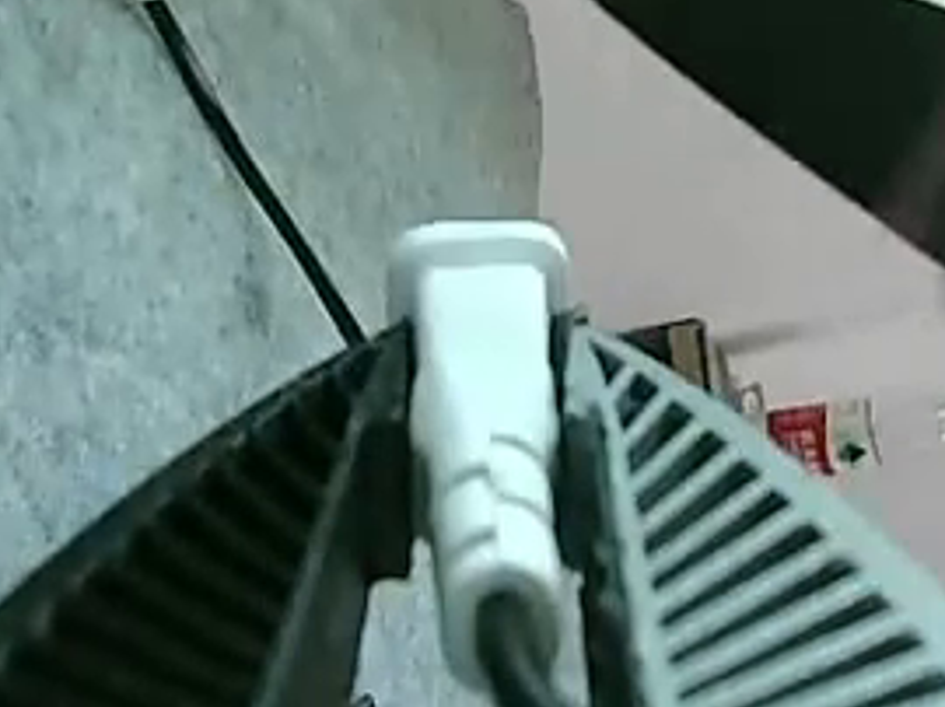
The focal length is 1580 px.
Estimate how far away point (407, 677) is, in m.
0.457
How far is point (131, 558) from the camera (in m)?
0.101
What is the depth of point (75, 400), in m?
0.320
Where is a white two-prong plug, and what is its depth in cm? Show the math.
Pixel: (477, 376)
Edge pixels: (414, 455), (554, 455)
Span in pixels = 554 − 414 = 140 px
Real span ≈ 1.0 cm
Depth = focal length × real span ÷ span in pixels = 1580 × 1.0 ÷ 140 = 11.3 cm
